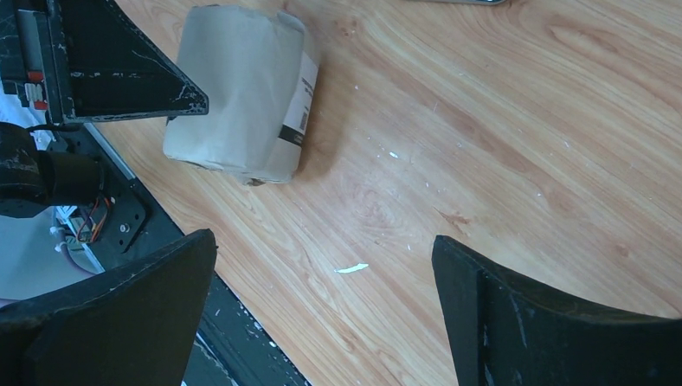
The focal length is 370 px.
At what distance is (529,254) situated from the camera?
0.909 ft

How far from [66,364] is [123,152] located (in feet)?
1.462

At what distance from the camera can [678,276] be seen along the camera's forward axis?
0.243 m

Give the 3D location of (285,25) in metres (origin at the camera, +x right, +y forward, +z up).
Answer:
(-0.041, 0.275, 0.124)

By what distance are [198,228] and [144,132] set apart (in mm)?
139

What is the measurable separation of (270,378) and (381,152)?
0.244m

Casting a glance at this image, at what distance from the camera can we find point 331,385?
33.7 centimetres

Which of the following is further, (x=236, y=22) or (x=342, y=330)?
(x=342, y=330)

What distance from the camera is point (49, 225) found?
0.496 metres

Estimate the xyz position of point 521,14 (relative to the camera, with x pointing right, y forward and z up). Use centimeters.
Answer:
(13.7, 28.2, 13.6)

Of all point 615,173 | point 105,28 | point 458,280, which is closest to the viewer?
point 458,280

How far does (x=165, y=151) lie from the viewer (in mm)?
281

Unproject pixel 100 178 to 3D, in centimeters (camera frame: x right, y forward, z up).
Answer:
(-28.8, 43.9, 1.7)

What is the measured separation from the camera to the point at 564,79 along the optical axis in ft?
0.886

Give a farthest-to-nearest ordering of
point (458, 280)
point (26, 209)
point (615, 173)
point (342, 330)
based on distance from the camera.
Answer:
1. point (26, 209)
2. point (342, 330)
3. point (615, 173)
4. point (458, 280)

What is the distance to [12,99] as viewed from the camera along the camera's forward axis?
1.756 ft

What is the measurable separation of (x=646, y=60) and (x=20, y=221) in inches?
28.74

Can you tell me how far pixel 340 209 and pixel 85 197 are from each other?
0.313 metres

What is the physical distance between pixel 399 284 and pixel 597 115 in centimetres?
19.4

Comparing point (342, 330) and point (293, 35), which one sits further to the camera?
point (342, 330)

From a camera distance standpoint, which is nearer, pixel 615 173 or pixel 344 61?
pixel 615 173

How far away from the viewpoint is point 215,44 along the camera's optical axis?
26.5cm

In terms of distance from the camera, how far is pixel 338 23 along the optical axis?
0.340m
